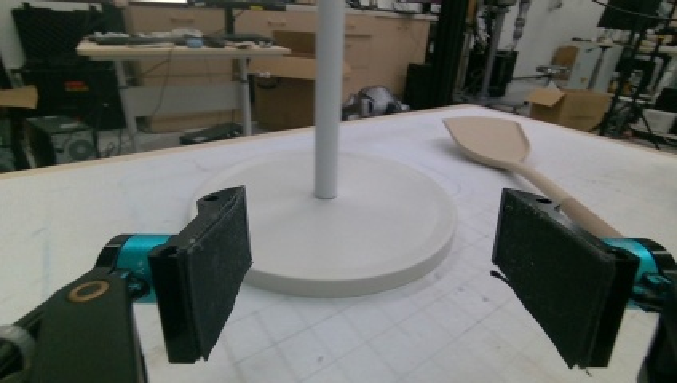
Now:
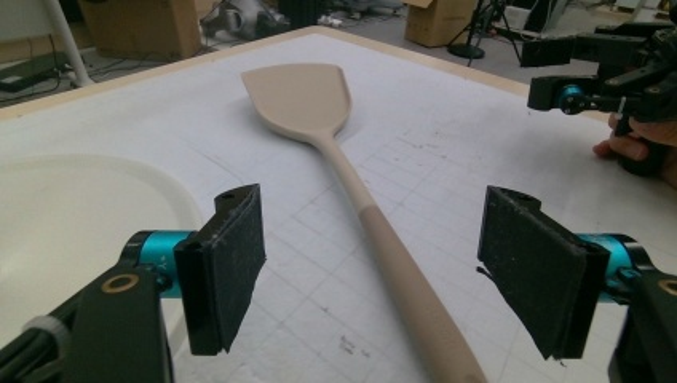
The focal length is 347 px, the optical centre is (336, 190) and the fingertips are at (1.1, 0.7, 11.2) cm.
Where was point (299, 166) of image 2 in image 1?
[493, 180]
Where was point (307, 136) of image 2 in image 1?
[499, 161]
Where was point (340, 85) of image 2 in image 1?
[519, 133]
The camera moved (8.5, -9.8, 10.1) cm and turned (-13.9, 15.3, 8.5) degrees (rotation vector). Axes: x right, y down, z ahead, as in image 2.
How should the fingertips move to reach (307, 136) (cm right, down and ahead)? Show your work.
Same point in image 1: (499, 161)
Lens distortion: small
Without the rotation = (499, 161) rotated by (13.9, -15.3, -8.5) degrees = (390, 62)
Shift in x = 390 - 307 = 83 px
Pixels from centre = 390 - 336 = 54 px
Depth = (focal length * move right - pixels from centre * move ahead) / shift = (347 * 8.5 - 54 * 10.1) / 83 = (2949.5 - 545.4) / 83 = 2404.1 / 83 = 29.0 cm
Right of the camera = (x - centre x) * depth / focal length = (307 - 336) * 29.0 / 347 = -2.4 cm
Down from the camera = (y - centre y) * depth / focal length = (136 - 190) * 29.0 / 347 = -4.5 cm
From the fingertips = (right, down, depth) - fingertips = (-2.4, -4.5, 29.0) - (1.1, 0.7, 11.2) = (-3.5, -5.2, 17.8) cm
Between the fingers? no
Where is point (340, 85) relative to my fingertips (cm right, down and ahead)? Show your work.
Same point in image 1: (519, 133)
Lens distortion: small
Without the rotation = (519, 133) rotated by (13.9, -15.3, -8.5) degrees = (406, 31)
Shift in x = 406 - 340 = 66 px
Pixels from centre = 406 - 336 = 70 px
Depth = (focal length * move right - pixels from centre * move ahead) / shift = (347 * 8.5 - 70 * 10.1) / 66 = (2949.5 - 707) / 66 = 2242.5 / 66 = 34.0 cm
Right of the camera = (x - centre x) * depth / focal length = (340 - 336) * 34.0 / 347 = 0.4 cm
Down from the camera = (y - centre y) * depth / focal length = (85 - 190) * 34.0 / 347 = -10.3 cm
From the fingertips = (right, down, depth) - fingertips = (0.4, -10.3, 34.0) - (1.1, 0.7, 11.2) = (-0.7, -11.0, 22.8) cm
Between the fingers? no
